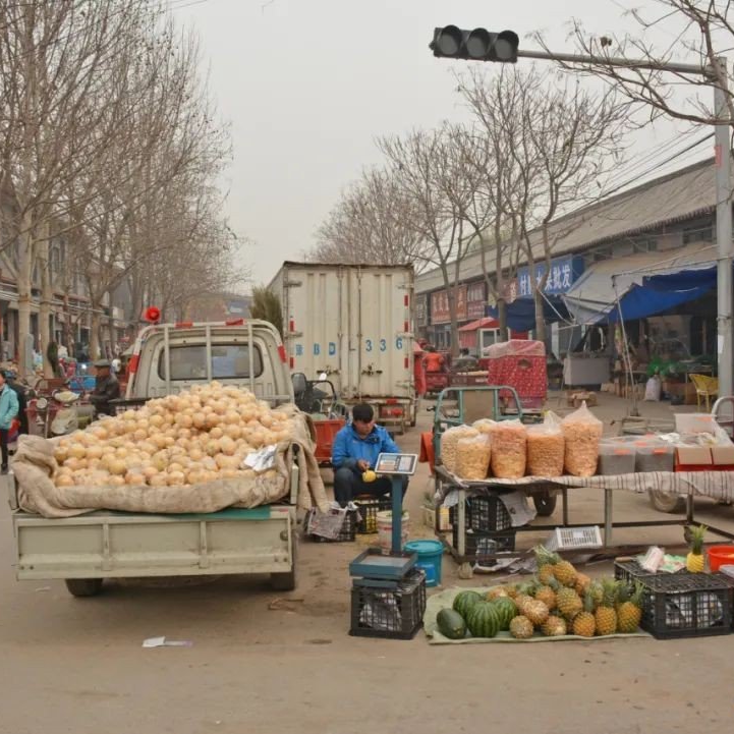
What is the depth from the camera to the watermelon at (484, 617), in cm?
579.7
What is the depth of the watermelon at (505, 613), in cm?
587.1
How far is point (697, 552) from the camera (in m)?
6.64
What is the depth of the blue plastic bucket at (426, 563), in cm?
707.0
